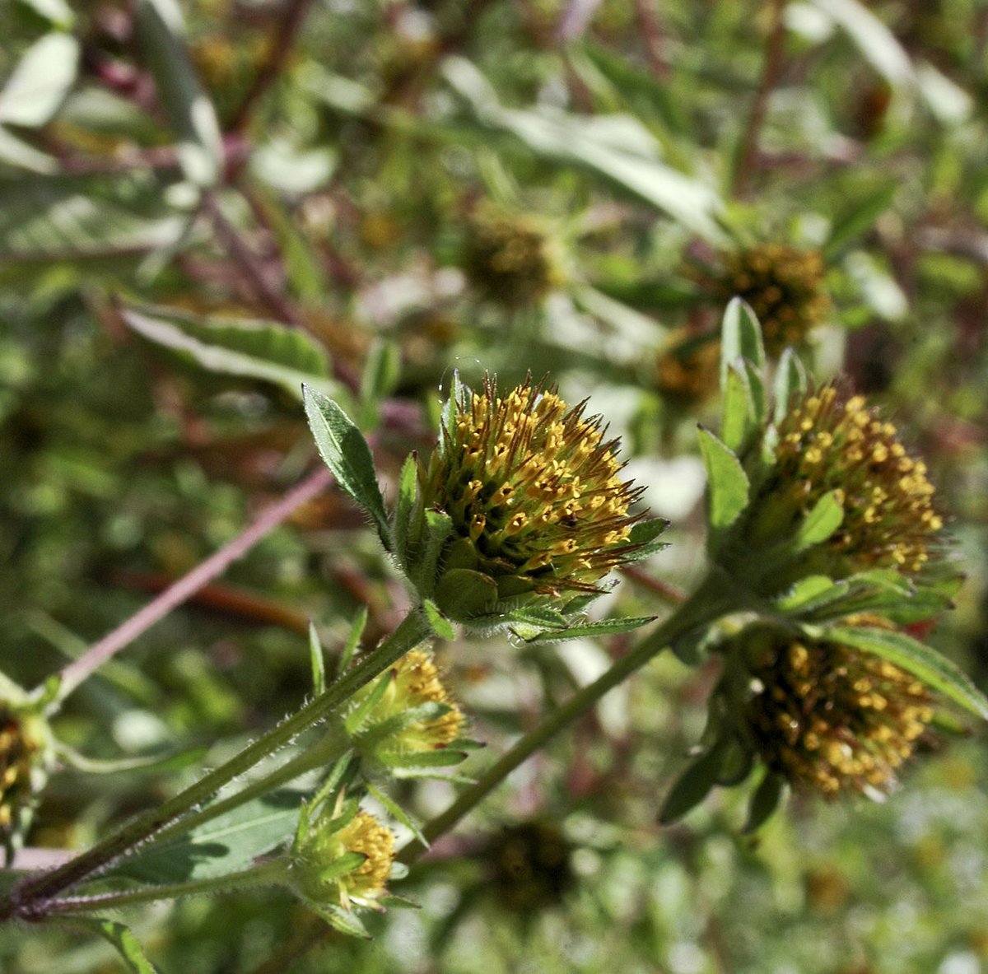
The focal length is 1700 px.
Who is nearer to the camera, the disc floret at pixel [529, 493] or the thin plant twig at pixel [192, 581]? the disc floret
Could you estimate how far the green stem at pixel [216, 777] is from the camera? (Unit: inches) A rough figure will do. about 4 inches
